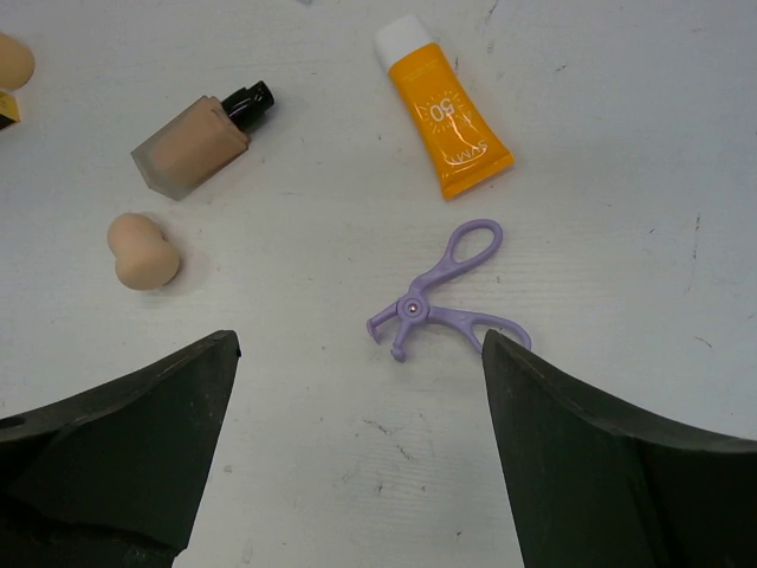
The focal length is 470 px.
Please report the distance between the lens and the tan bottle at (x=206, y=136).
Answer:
29.4cm
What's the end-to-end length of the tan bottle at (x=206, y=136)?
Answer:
9.9cm
